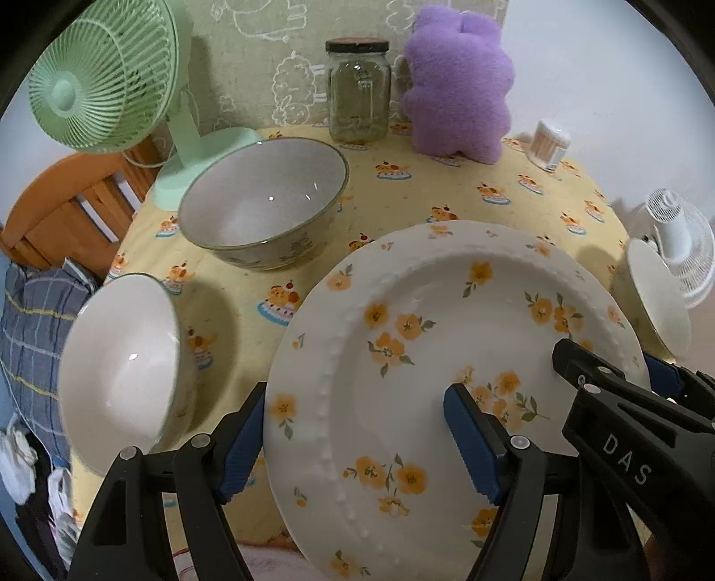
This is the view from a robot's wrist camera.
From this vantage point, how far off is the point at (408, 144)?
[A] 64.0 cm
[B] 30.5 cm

B

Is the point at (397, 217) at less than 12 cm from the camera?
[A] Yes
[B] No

B

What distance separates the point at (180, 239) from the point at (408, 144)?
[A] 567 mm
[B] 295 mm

B

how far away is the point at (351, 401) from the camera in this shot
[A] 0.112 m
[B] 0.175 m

A

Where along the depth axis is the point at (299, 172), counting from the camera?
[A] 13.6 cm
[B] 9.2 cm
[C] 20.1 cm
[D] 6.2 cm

C

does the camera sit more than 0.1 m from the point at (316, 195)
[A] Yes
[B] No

A

